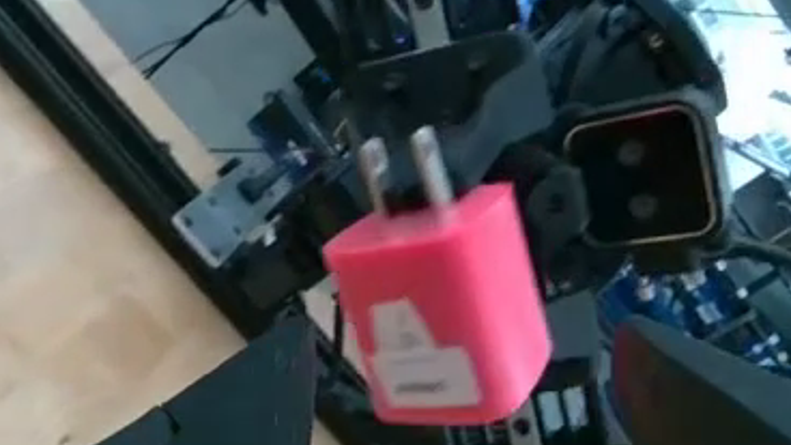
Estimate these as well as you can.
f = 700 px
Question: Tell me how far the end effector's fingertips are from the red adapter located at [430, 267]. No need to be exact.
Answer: 2 cm

